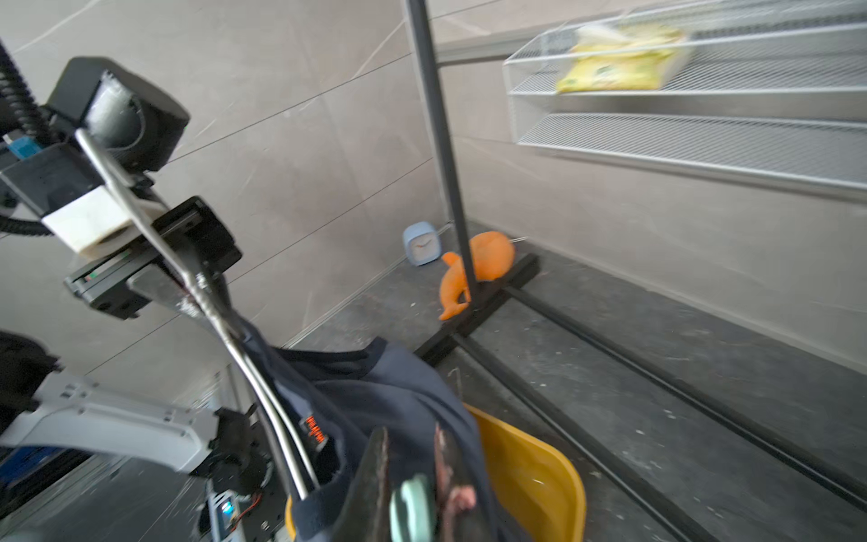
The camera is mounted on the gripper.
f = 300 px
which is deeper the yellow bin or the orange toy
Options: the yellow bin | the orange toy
the orange toy
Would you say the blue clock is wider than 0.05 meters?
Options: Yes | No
Yes
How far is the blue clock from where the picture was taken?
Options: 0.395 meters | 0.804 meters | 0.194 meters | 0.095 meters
0.804 meters
